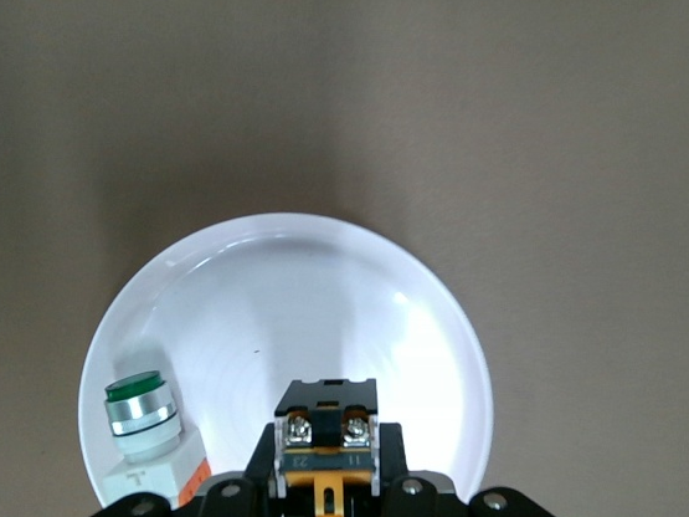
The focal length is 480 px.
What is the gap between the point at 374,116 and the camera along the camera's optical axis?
0.224 m

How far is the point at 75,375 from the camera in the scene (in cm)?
22.9

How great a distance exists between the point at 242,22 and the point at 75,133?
91 mm

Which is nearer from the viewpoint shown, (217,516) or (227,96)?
(217,516)

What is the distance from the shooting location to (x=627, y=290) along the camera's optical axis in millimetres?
228

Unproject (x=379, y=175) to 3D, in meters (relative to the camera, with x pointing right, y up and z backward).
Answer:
(0.016, 0.038, -0.225)

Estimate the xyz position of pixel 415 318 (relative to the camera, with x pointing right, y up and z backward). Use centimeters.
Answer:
(3.3, -2.8, -21.9)

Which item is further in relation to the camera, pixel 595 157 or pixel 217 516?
pixel 595 157

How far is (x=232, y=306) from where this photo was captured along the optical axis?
22.0 centimetres

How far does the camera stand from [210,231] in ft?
0.677

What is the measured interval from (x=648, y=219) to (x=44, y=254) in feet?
0.941

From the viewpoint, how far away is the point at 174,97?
0.223 m

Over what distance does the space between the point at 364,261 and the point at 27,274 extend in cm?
15.6

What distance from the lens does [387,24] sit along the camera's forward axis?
0.728 ft

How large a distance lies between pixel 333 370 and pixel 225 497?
0.367 ft

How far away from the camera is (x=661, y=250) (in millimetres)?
227

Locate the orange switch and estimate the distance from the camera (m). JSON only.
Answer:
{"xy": [325, 454], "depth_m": 0.128}
